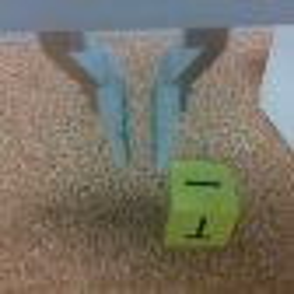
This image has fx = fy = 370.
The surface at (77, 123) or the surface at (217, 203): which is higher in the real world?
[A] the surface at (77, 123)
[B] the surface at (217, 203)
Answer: [B] the surface at (217, 203)
